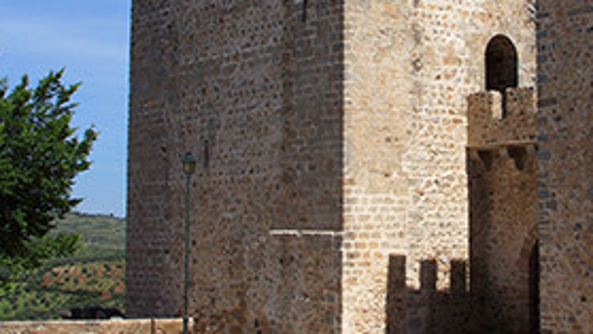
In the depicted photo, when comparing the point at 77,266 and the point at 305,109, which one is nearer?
the point at 305,109

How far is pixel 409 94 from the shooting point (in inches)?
604

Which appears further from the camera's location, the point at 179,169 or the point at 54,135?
the point at 179,169

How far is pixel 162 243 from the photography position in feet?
60.2

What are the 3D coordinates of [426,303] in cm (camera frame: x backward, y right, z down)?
(-1528, 185, 194)

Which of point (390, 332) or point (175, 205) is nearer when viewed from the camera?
point (390, 332)

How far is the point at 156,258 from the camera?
60.5 feet

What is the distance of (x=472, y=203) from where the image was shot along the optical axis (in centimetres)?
1596

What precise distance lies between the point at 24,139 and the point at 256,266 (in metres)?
3.89

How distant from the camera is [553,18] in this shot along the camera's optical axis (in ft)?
43.7

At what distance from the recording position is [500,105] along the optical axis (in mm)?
15620

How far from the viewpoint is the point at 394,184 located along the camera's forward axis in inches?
594

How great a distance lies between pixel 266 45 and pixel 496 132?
3687mm

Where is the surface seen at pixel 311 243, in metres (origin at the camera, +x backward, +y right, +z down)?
(-15.00, 0.22, 1.06)

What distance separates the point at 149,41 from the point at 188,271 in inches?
168

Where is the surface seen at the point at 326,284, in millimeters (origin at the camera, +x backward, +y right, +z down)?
(-14691, 413, 1586)

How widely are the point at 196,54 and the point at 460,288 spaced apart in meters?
5.81

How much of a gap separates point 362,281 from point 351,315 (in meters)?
0.48

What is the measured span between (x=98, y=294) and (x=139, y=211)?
19.1 metres

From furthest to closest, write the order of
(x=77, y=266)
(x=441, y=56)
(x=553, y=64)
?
(x=77, y=266)
(x=441, y=56)
(x=553, y=64)

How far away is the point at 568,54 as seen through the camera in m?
13.1

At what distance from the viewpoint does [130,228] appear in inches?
758

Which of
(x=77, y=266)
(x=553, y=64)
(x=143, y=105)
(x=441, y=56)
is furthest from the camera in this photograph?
(x=77, y=266)
